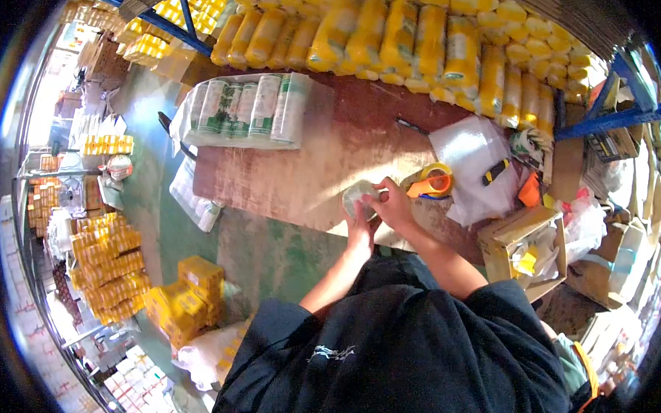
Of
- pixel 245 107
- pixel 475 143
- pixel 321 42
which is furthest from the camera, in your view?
pixel 245 107

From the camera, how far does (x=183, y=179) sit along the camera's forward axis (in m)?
1.455

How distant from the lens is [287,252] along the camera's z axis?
1.789 metres

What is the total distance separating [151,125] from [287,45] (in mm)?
2298

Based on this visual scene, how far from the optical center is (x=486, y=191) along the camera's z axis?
0.670 m

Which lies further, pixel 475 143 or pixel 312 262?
pixel 312 262

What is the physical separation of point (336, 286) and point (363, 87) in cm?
69.0

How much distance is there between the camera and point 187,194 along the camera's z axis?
4.705 ft

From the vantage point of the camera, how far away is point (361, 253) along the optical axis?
0.504 meters

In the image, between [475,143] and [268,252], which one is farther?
[268,252]

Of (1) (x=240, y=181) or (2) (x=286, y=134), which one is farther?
(1) (x=240, y=181)

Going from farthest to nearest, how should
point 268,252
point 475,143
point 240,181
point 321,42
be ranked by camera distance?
1. point 268,252
2. point 240,181
3. point 475,143
4. point 321,42

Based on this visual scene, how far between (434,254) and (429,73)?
0.513 m

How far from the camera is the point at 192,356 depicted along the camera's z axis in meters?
1.186

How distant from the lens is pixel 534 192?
60.5cm

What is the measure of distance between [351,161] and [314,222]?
0.852ft

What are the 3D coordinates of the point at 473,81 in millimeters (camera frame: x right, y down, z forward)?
(412, -370, 490)

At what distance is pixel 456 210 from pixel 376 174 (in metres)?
0.317

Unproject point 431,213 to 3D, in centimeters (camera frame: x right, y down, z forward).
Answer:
(35.4, 2.4, 73.9)

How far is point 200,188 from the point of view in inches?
37.20

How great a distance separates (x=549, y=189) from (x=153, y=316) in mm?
2741

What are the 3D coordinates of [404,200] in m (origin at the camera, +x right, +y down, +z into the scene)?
(0.163, -0.013, 0.483)

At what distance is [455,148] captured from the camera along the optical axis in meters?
0.680
